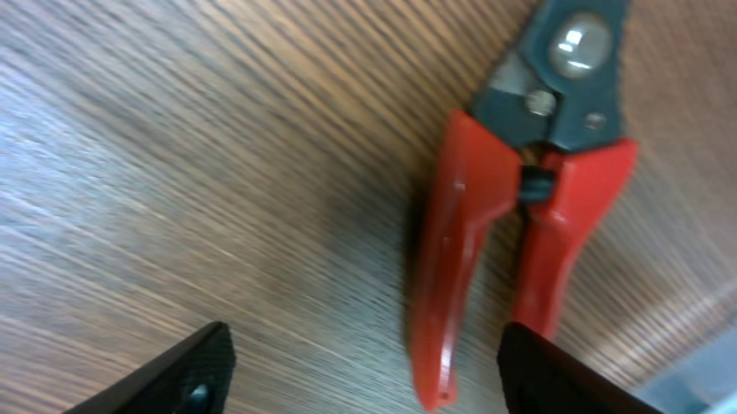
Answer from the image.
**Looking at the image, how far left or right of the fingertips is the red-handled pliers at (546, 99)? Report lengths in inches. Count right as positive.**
+1.6

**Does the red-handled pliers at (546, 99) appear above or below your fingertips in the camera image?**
above

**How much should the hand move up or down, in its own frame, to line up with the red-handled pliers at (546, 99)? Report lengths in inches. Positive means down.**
-2.2

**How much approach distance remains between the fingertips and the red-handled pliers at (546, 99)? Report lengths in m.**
0.017

